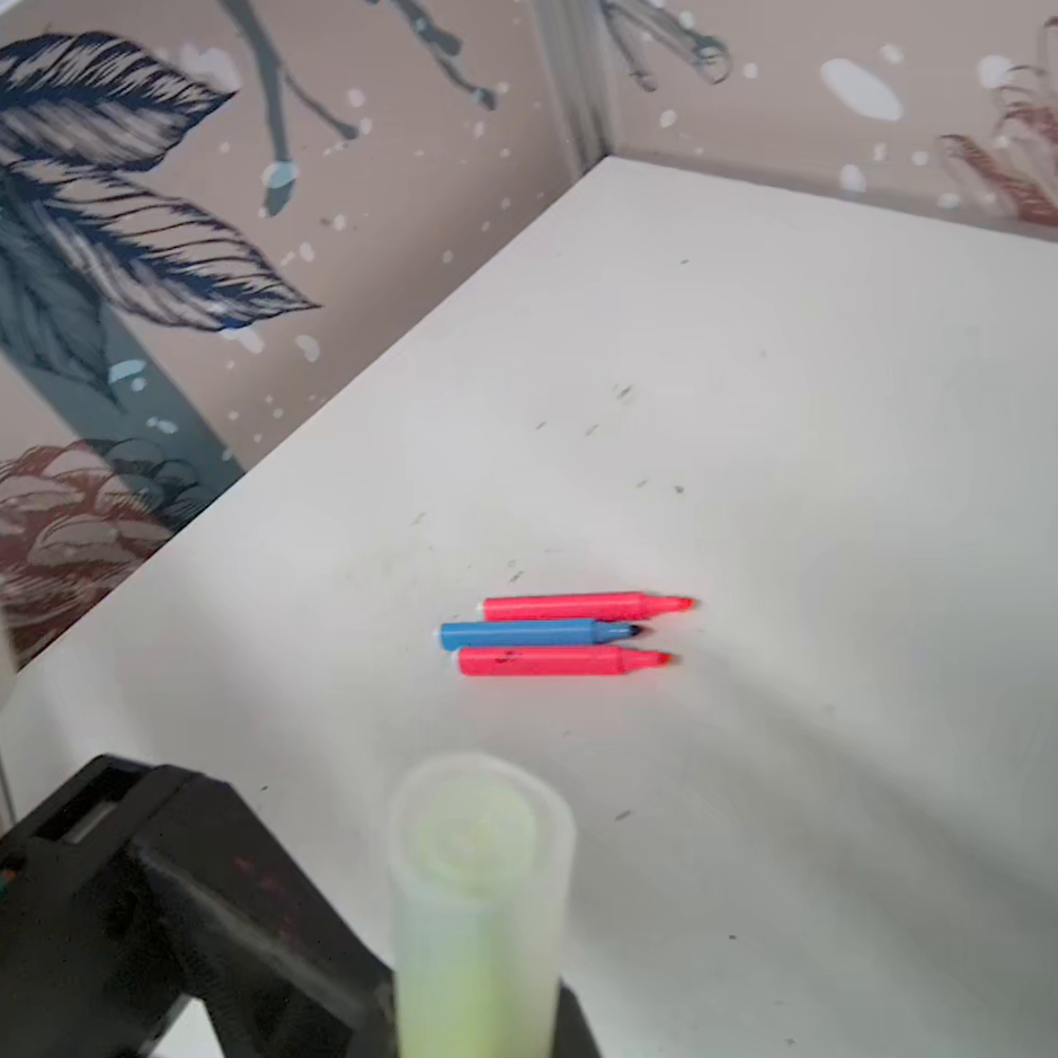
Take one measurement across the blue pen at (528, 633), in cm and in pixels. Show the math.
Actual size: about 11.5 cm
Endpoints: (438, 637), (640, 630)
Apparent size = sqrt((640 - 438)^2 + (637 - 630)^2) = 202 px
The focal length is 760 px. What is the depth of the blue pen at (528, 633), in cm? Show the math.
Depth = focal length * actual size / apparent size = 760 * 11.5 / 202 = 43.3 cm
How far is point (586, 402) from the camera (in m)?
0.535
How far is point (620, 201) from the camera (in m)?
0.662
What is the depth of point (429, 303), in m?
0.751
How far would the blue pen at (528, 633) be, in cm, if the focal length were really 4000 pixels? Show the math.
Depth = focal length * actual size / apparent size = 4000 * 11.5 / 202 = 227.7 cm
